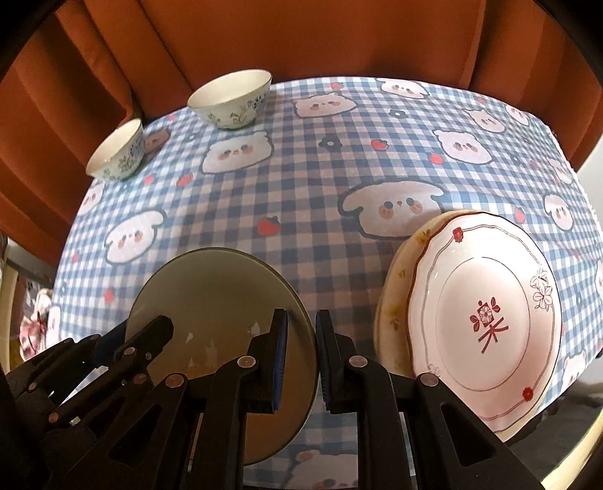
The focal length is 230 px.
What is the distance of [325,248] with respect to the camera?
0.680ft

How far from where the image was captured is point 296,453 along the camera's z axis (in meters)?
0.14

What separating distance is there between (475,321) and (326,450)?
6.13 inches

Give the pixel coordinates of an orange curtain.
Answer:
[301, 38]

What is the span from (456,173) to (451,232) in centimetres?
14.9

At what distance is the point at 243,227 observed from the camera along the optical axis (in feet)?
0.74

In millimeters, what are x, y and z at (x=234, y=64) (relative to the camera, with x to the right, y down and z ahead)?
(-121, -360, 305)

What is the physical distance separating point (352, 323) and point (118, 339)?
17.3cm

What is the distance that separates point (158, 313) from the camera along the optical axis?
0.431ft

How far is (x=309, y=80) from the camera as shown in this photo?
34.3 cm

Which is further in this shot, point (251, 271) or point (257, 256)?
point (257, 256)

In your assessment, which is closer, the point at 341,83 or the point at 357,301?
the point at 357,301

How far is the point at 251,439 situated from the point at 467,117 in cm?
52.7

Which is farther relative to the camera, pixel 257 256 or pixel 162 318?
pixel 257 256

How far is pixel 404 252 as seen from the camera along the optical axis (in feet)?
0.51

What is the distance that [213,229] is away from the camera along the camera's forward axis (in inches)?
9.07

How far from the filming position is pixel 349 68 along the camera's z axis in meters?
0.33

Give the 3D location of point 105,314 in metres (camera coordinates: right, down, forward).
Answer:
(-0.239, 0.069, 0.205)

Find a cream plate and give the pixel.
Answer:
(392, 301)
